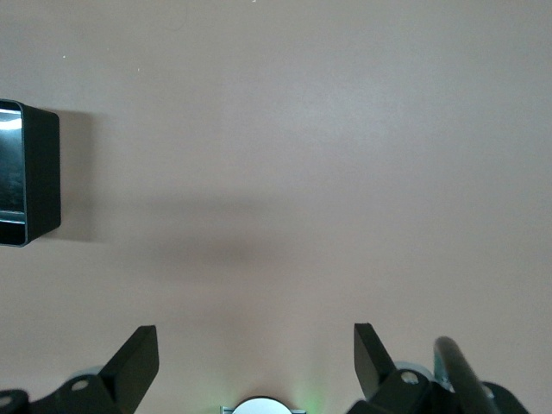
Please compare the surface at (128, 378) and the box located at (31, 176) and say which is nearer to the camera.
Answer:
Going with the surface at (128, 378).
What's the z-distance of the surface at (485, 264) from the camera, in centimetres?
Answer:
65.4 cm or so.
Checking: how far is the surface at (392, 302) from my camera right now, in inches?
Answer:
It's roughly 26.5 in from the lens.
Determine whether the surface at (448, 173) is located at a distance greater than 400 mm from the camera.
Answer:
yes
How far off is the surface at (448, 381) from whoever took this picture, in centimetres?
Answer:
Approximately 12.4 cm.
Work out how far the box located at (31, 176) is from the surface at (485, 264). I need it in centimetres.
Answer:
Approximately 84.5 cm.
